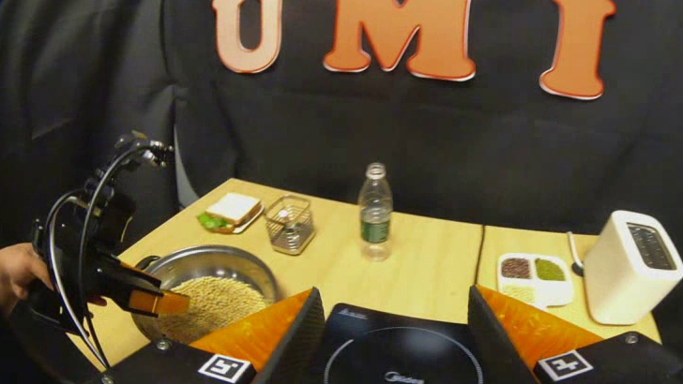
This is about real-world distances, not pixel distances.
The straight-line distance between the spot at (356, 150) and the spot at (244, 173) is 16.4in.
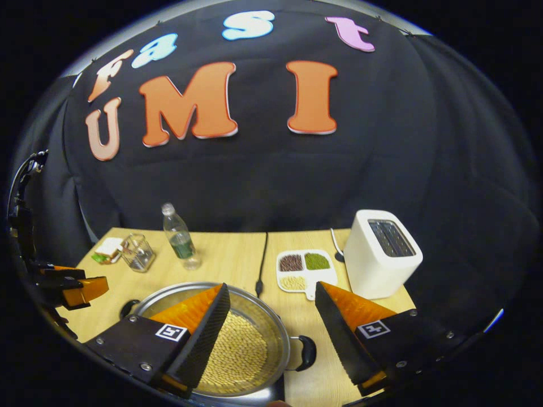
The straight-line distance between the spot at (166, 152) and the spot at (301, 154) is 15.6in.
